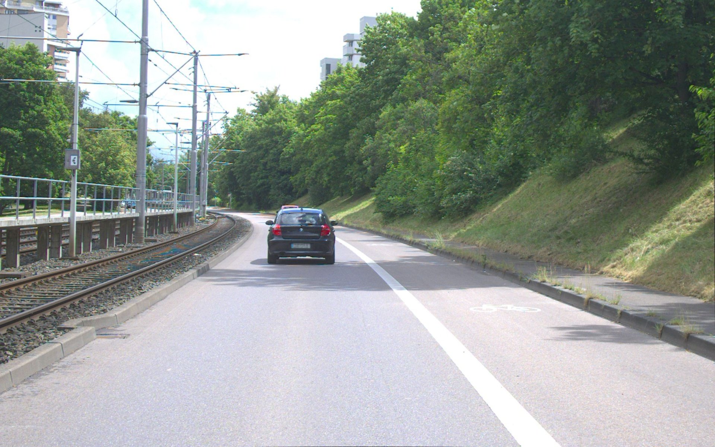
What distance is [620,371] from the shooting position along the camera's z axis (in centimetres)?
1178

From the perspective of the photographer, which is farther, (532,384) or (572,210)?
(572,210)

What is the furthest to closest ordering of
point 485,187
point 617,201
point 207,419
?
point 485,187 > point 617,201 > point 207,419

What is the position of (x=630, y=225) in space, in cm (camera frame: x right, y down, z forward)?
(625, 16, 2896)

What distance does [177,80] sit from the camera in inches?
1876

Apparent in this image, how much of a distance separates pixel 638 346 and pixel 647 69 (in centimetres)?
1592

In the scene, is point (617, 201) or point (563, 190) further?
point (563, 190)

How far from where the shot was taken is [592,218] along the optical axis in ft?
111

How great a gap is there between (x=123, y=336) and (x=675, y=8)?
18282 millimetres

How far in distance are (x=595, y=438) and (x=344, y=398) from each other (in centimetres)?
240

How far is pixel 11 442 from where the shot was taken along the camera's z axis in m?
8.05

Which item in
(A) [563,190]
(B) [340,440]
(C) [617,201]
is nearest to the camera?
(B) [340,440]

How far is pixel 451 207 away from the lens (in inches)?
2342

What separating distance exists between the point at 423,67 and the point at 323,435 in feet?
236

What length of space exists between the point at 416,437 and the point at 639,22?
895 inches

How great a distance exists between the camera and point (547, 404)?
9.76 meters

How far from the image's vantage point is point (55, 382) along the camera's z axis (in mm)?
10844

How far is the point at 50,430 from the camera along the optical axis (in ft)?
28.2

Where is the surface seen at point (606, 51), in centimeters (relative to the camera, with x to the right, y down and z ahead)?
(533, -352, 2706)

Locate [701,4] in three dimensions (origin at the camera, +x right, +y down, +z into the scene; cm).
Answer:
(835, -513, 3075)

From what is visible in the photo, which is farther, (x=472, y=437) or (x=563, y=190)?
(x=563, y=190)

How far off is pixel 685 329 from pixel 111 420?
749cm

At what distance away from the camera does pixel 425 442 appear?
27.1 ft
